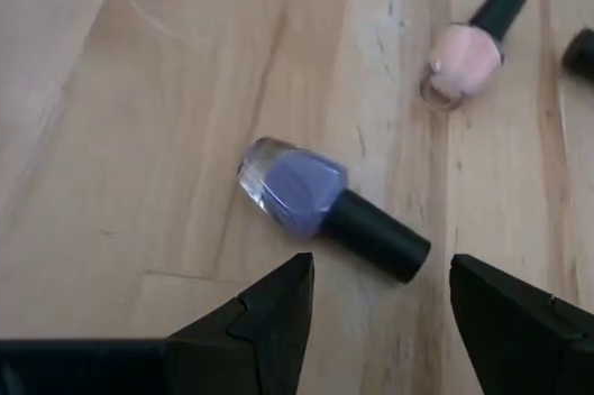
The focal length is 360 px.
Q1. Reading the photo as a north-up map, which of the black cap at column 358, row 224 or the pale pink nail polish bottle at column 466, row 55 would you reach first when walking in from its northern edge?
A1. the pale pink nail polish bottle

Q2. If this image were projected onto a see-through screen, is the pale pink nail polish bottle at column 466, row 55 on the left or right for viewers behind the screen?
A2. left

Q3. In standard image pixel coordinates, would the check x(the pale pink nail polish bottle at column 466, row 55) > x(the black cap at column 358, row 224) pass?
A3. yes

